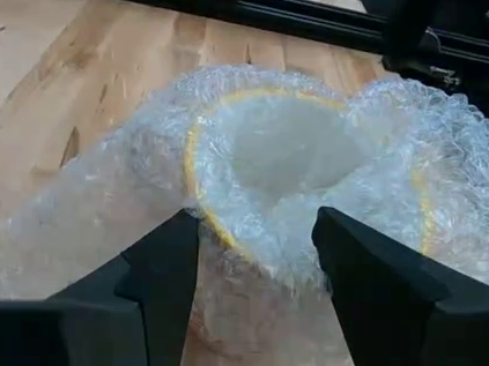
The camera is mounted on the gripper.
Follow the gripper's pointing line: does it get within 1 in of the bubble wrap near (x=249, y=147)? Yep.
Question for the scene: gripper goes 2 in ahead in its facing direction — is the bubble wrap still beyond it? Nope.
